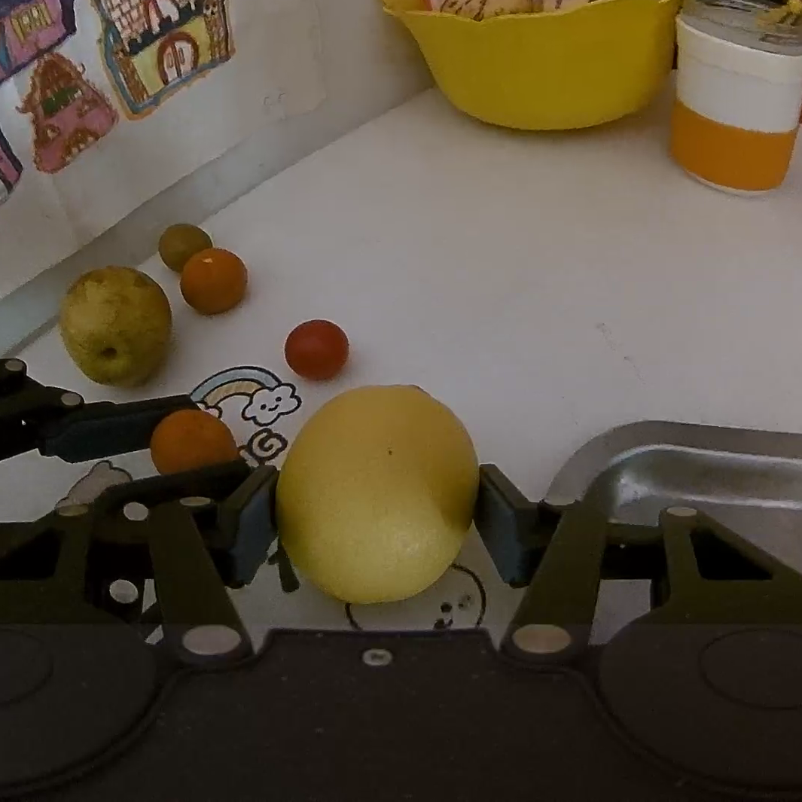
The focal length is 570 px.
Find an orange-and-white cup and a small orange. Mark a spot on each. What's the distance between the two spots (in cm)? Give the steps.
Orange-and-white cup: at (741, 69), depth: about 22.0 cm
Small orange: at (210, 283), depth: about 25.9 cm
Offset across the image: about 28.8 cm
Depth offset = 25.9 - 22.0 = 3.9 cm
Straight-line distance = sqrt(offset across the image^2 + depth offset^2) = sqrt(28.8^2 + 3.9^2) = 29.1 cm
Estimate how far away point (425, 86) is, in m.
0.425
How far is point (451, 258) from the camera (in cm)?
27.1
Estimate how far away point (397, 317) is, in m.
0.249
